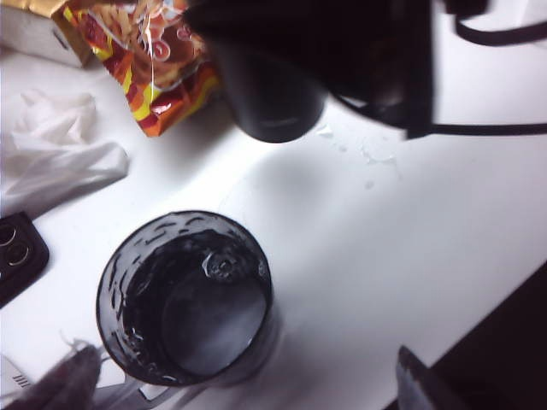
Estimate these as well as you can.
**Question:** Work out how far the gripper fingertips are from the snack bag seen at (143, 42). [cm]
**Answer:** 25.1

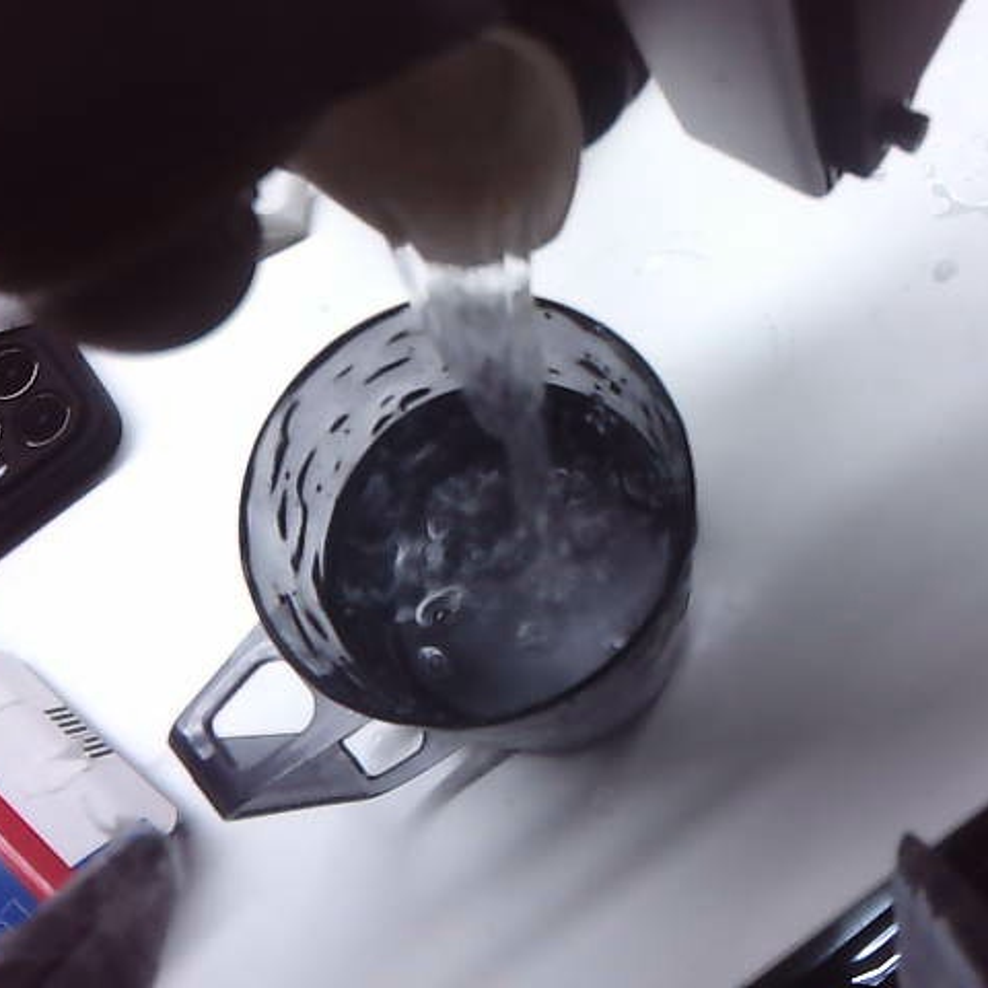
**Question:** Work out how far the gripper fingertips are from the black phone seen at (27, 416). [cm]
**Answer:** 23.6

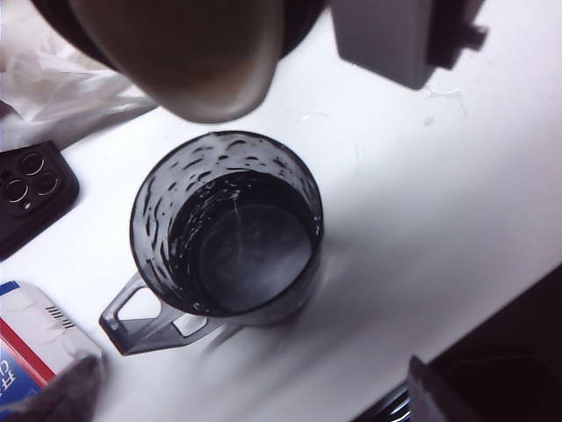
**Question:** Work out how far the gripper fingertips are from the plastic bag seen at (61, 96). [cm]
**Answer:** 24.6

